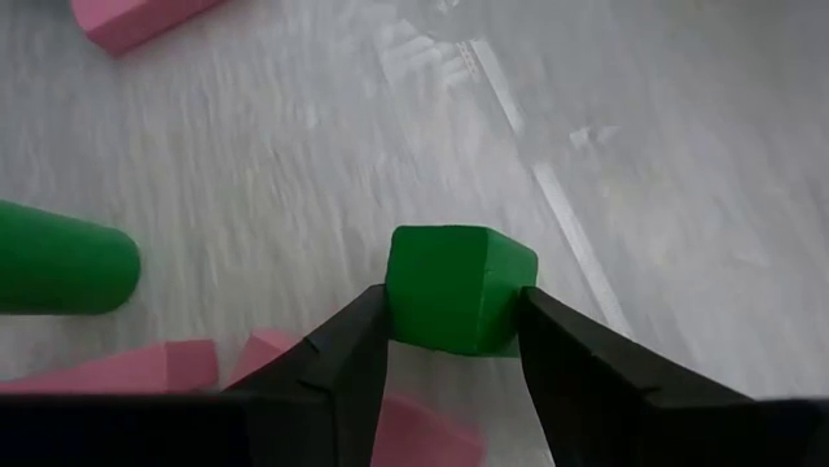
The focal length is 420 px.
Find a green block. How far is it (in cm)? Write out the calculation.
Position in the image: (460, 286)
Endpoints: (386, 277), (518, 298)
Size in the image = sqrt((518 - 386)^2 + (298 - 277)^2) = 134 px
Physical size: about 3.3 cm
Distance from the camera = focal length * physical size / size in the image = 420 * 3.3 / 134 = 10.3 cm
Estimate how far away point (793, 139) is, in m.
0.126
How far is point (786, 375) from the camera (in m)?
0.116
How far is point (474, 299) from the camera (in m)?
0.092
